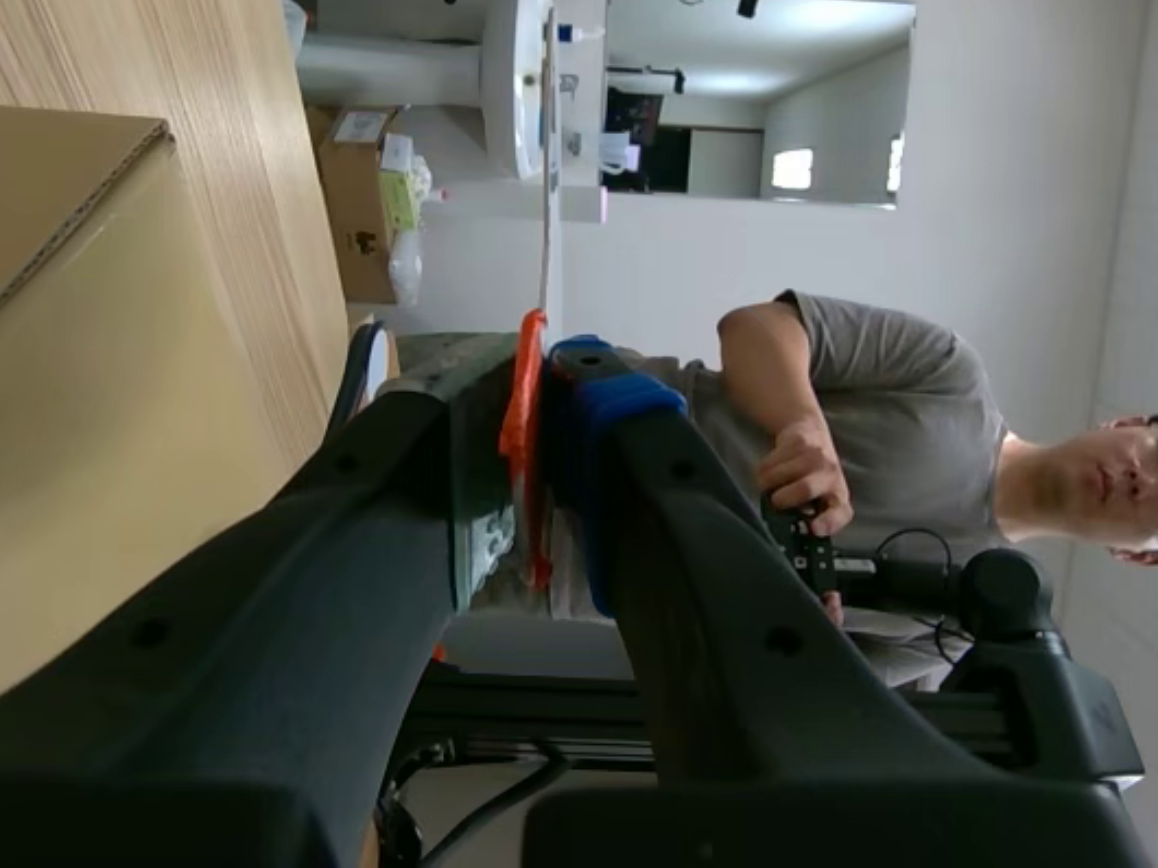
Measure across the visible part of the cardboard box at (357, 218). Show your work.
Physical size ≈ 46.9 cm
Endpoints: (357, 108), (357, 300)
Apparent size = 300 - 108 = 192 px
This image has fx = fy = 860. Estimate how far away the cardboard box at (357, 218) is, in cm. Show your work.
Depth = focal length · physical size / apparent size = 860 · 46.9 / 192 = 210.1 cm
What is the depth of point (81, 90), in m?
0.29
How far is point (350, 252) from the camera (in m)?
2.07
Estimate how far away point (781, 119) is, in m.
2.38
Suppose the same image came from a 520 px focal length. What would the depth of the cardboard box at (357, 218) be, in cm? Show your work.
Depth = focal length · physical size / apparent size = 520 · 46.9 / 192 = 127.0 cm
